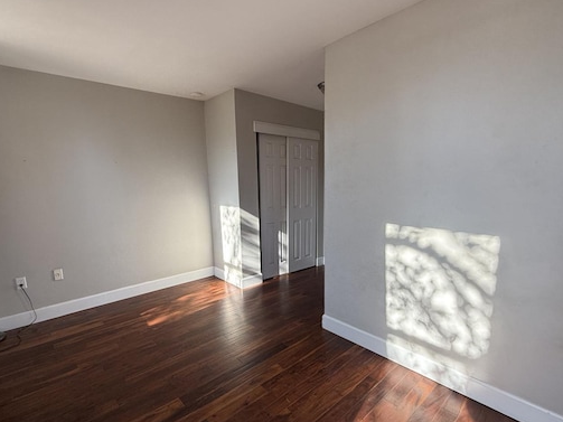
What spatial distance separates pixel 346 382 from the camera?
1.80 m

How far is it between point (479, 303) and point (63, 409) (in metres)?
2.55

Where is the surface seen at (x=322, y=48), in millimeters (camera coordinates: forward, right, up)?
(2307, 333, 1285)

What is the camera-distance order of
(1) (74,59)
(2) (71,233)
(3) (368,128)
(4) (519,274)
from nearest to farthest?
(4) (519,274)
(3) (368,128)
(1) (74,59)
(2) (71,233)

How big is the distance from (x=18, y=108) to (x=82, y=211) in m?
1.03

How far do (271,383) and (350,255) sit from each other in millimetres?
1091

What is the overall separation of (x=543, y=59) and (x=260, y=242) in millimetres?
2956

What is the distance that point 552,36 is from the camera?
1.34 m

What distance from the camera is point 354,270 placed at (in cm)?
221

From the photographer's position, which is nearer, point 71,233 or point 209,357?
point 209,357

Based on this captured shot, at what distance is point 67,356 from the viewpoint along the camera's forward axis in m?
2.13

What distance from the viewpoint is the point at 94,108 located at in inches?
116

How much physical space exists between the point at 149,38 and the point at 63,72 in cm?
123

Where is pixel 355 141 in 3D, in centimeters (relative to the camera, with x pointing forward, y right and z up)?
(212, 55, 51)

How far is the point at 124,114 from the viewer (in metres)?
3.12

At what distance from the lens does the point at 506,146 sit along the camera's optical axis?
1476mm

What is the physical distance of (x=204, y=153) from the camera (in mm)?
3769

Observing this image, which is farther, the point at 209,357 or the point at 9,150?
the point at 9,150

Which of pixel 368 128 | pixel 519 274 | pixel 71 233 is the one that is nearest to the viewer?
pixel 519 274

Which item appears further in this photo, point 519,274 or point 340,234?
point 340,234

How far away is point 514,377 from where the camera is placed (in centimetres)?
149

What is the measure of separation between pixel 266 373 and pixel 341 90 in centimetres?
214

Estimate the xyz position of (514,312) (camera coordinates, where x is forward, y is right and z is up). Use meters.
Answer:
(1.48, 1.26, -0.55)
